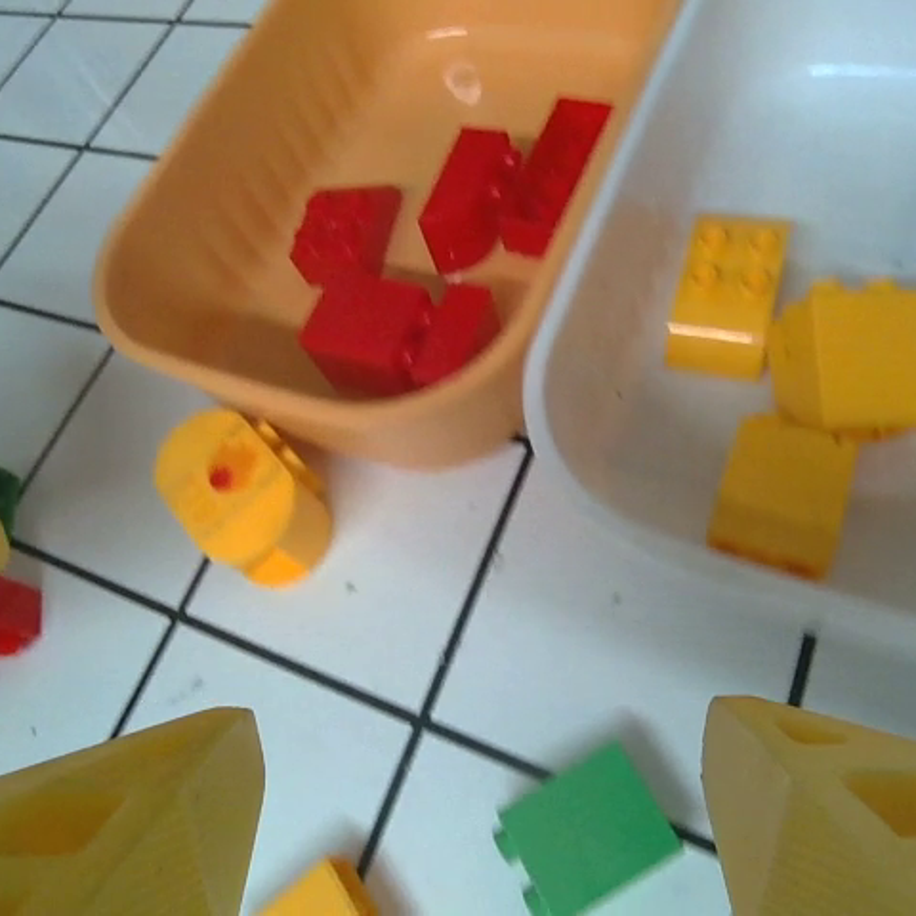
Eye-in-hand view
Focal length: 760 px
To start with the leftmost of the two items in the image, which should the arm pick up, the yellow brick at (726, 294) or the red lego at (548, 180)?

the red lego

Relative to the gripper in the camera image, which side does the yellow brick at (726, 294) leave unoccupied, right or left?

left

